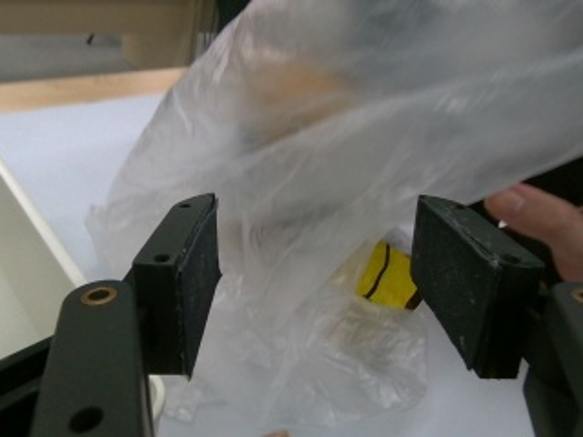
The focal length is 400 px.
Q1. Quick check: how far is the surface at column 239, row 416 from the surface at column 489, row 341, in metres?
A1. ~0.153 metres

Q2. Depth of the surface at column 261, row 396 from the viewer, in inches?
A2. ~7.9 inches

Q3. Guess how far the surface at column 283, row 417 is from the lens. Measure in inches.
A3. ~7.8 inches

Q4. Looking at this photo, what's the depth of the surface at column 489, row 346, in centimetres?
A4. ~7.8 centimetres

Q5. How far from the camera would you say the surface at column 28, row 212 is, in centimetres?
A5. ~15.4 centimetres

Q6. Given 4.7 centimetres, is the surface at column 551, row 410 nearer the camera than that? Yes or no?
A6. no

